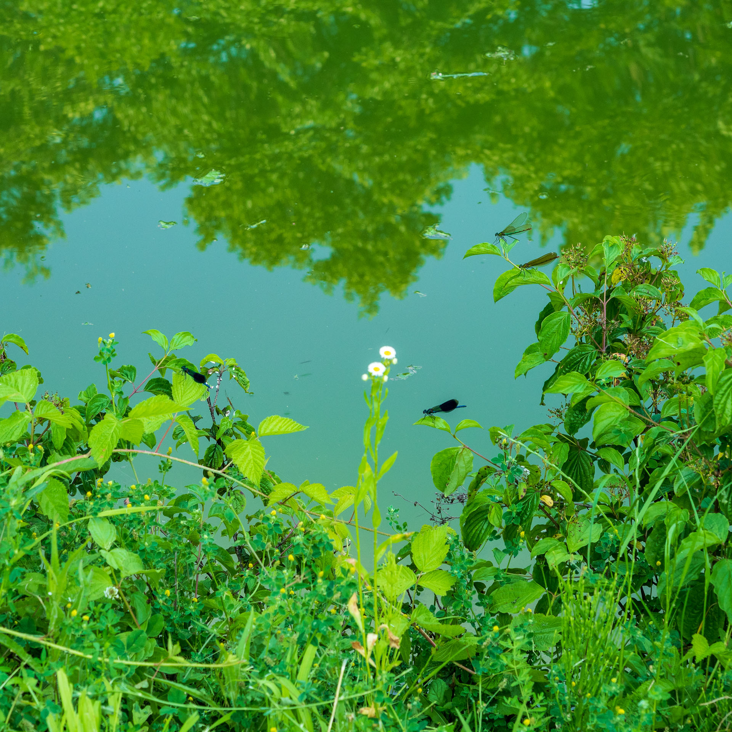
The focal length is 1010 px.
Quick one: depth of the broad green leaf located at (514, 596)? Roughly 0.971 m.
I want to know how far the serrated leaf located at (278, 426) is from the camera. The depth is 1.022 m.
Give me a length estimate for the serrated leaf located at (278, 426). 0.050 m end to end.
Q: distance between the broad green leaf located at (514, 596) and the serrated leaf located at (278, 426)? 0.286 m or so.
